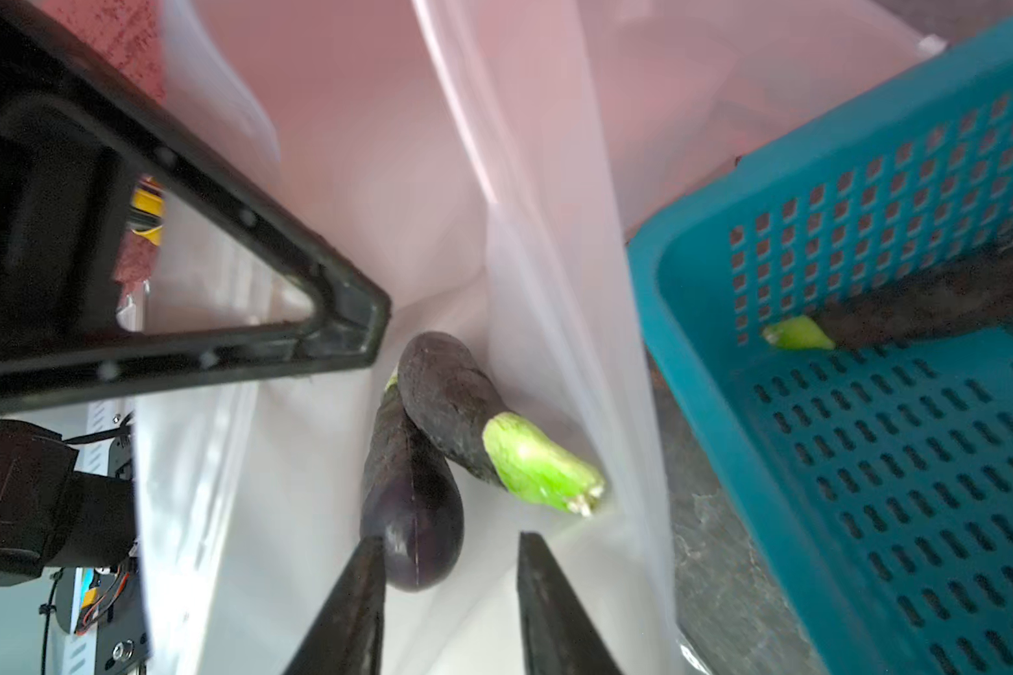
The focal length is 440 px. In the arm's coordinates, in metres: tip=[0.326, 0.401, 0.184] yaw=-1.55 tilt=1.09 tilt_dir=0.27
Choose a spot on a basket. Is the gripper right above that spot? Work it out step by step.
Basket: pixel (895, 461)
Going straight down, the gripper lands at: (589, 593)
Offset right in the image ≈ 0.141 m
Offset up in the image ≈ 0.045 m
Image right, in the arm's axes = (cos(yaw), sin(yaw)) = (cos(-1.55), sin(-1.55)) = (0.021, -1.000)
Image up, in the arm's axes = (-sin(yaw), cos(yaw)) = (1.000, 0.021)
Move = offset right × image right + offset up × image up = 0.141 × (0.021, -1.000) + 0.045 × (1.000, 0.021) = (0.048, -0.140) m
Target = tip + move = (0.326, 0.401) + (0.048, -0.140) = (0.374, 0.261) m
Length of the move = √(0.048² + (-0.140)²) = 0.148 m
Lined up (within 0.02 m)? 0.148 ≥ 0.02, so no
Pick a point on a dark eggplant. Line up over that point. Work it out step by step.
Dark eggplant: pixel (965, 285)
Going straight down, the gripper lands at: (589, 593)
Offset right in the image ≈ 0.179 m
Offset up in the image ≈ 0.101 m
Image right, in the arm's axes = (cos(yaw), sin(yaw)) = (cos(-1.55), sin(-1.55)) = (0.021, -1.000)
Image up, in the arm's axes = (-sin(yaw), cos(yaw)) = (1.000, 0.021)
Move = offset right × image right + offset up × image up = 0.179 × (0.021, -1.000) + 0.101 × (1.000, 0.021) = (0.105, -0.177) m
Target = tip + move = (0.326, 0.401) + (0.105, -0.177) = (0.431, 0.224) m
Length of the move = √(0.105² + (-0.177)²) = 0.206 m
Lined up to begin with (within 0.02 m)? 0.206 ≥ 0.02, so no
